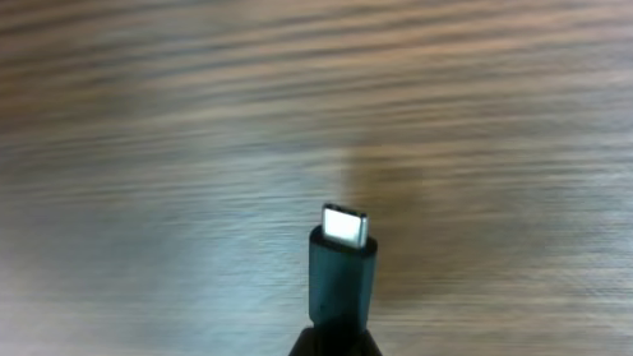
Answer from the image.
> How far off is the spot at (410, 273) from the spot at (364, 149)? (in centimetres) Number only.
3.2
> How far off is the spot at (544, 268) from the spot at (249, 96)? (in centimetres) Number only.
7.0
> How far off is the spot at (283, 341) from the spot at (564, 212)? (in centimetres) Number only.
7.6
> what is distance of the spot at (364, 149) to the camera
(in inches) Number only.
3.1
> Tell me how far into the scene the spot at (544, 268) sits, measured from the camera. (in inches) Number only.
3.3
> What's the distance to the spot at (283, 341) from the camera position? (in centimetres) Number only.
11.1
